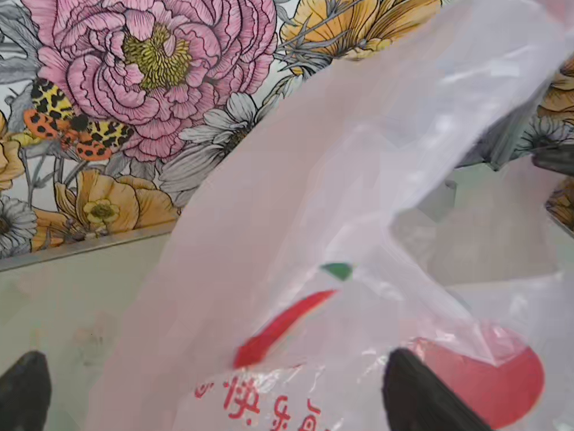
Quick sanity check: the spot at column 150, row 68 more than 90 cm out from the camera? no
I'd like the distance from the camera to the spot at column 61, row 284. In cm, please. 59.4 cm
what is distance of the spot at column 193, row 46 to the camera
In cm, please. 51.3 cm
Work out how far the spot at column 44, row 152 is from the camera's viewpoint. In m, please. 0.527 m
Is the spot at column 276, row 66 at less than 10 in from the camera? no
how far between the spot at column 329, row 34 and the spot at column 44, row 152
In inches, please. 18.5 in
